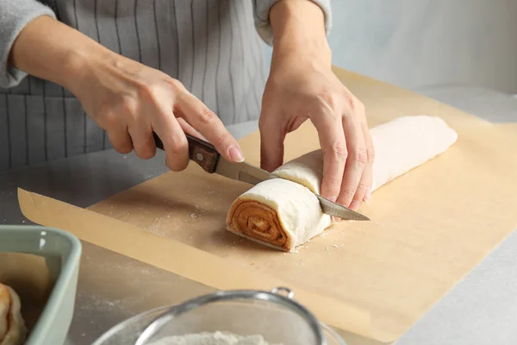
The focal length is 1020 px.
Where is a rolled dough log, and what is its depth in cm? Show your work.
Position in the image: (297, 201)
Endpoints: (228, 230), (445, 125)
Size in the image = √((445 - 228)² + (230 - 125)²) = 241 px
Real size ≈ 22.5 cm
Distance = focal length · real size / size in the image = 1020 · 22.5 / 241 = 95.2 cm
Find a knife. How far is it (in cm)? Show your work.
Position in the image: (247, 173)
Endpoints: (152, 134), (368, 220)
Size in the image = √((368 - 152)² + (220 - 134)²) = 232 px
Real size ≈ 22.1 cm
Distance = focal length · real size / size in the image = 1020 · 22.1 / 232 = 97.2 cm
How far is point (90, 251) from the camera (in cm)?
90.2
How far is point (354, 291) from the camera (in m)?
0.862
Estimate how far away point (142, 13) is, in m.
1.122
